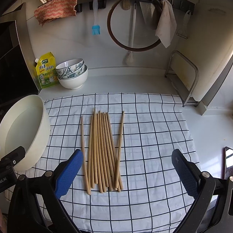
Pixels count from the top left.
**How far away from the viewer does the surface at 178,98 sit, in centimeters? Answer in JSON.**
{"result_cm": 36}

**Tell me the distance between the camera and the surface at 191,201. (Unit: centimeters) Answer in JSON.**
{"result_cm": 17}

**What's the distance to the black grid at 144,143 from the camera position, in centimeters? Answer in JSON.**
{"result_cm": 30}

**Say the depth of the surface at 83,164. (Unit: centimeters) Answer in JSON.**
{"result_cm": 26}

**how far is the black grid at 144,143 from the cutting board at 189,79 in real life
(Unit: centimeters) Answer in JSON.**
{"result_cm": 28}

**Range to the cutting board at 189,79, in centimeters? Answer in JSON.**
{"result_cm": 32}

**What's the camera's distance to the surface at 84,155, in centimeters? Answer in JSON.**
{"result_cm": 27}

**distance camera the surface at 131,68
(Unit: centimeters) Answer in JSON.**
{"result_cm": 49}

